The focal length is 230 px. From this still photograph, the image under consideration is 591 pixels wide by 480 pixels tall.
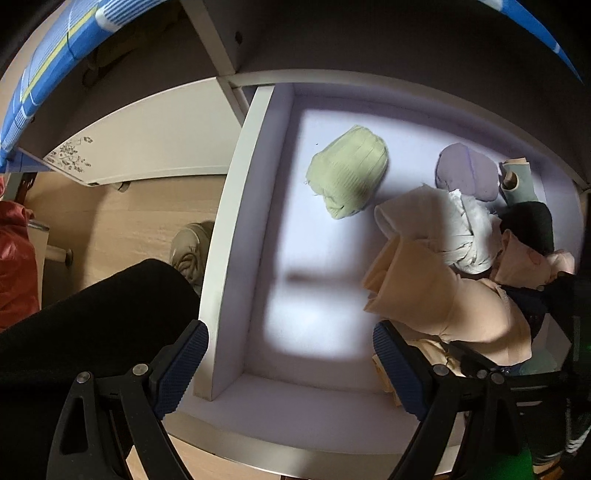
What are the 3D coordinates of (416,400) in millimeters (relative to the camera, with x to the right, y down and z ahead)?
(45, 51, 60)

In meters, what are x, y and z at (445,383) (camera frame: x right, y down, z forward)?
(0.054, 0.044, 0.056)

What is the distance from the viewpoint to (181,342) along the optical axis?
0.084 meters

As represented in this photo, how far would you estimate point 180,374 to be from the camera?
0.245 feet

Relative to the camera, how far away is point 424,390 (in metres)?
0.058

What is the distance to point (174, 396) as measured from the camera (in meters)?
0.067

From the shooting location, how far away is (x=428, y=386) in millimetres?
59

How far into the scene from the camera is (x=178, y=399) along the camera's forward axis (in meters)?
0.069

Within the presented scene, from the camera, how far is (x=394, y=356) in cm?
8.3

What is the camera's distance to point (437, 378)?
6.0 centimetres

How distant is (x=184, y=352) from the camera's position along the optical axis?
3.19 inches
